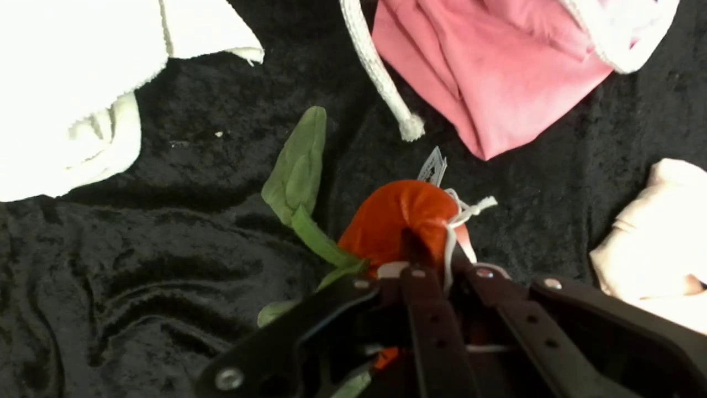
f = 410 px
closer to viewer the radish-like plush toy located at [405, 212] vs the spot at [637, 156] ... radish-like plush toy located at [405, 212]
the peach cloth located at [657, 232] observed depth (cm) ... 31
camera-to-white towel located at [66, 72] distance (cm) ... 24
Euclidean distance the spot at [152, 220] to the pink cloth located at [508, 82] (cm) ... 28
the spot at [368, 132] distance from viewpoint (cm) ... 31
the black velvet cloth located at [552, 210] distance from lens (cm) ... 33
distance camera to the pink cloth located at [508, 82] (cm) ... 28
